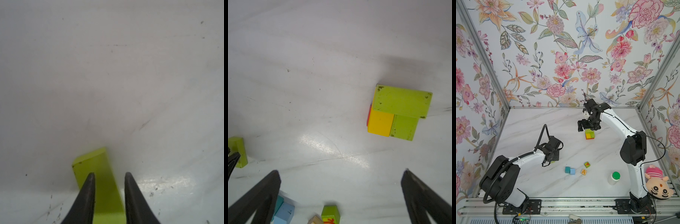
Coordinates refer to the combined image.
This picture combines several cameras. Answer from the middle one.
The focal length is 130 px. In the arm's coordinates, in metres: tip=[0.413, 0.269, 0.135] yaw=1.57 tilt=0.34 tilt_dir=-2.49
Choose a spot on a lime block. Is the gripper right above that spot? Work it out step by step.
Lime block: pixel (404, 127)
Where the gripper would land: (354, 123)
Error right in the picture: about 0.070 m
Error up in the picture: about 0.009 m (measured parallel to the ground, though from here the point appears below the landing spot)
Picture right, in the arm's axes = (cos(yaw), sin(yaw)) = (cos(1.57), sin(1.57)) = (0.001, 1.000)
Picture up, in the arm's axes = (-sin(yaw), cos(yaw)) = (-1.000, 0.001)
Move = error right * picture right + error up * picture up = 0.070 * (0.001, 1.000) + 0.009 * (-1.000, 0.001) = (-0.009, 0.070) m
Target = tip + move = (0.413, 0.269) + (-0.009, 0.070) = (0.404, 0.339) m
Distance to move = sqrt((-0.009)^2 + 0.070^2) = 0.071 m
Lined up (within 0.02 m)? 0.071 >= 0.02, so no
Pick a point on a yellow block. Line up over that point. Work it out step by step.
Yellow block: pixel (380, 124)
Where the gripper would land: (354, 123)
Error right in the picture: about 0.039 m
Error up in the picture: about 0.011 m
Picture right, in the arm's axes = (cos(yaw), sin(yaw)) = (cos(1.57), sin(1.57)) = (0.001, 1.000)
Picture up, in the arm's axes = (-sin(yaw), cos(yaw)) = (-1.000, 0.001)
Move = error right * picture right + error up * picture up = 0.039 * (0.001, 1.000) + 0.011 * (-1.000, 0.001) = (-0.011, 0.039) m
Target = tip + move = (0.413, 0.269) + (-0.011, 0.039) = (0.402, 0.308) m
Distance to move = sqrt((-0.011)^2 + 0.039^2) = 0.041 m
Already lined up (within 0.02 m)? 0.041 >= 0.02, so no
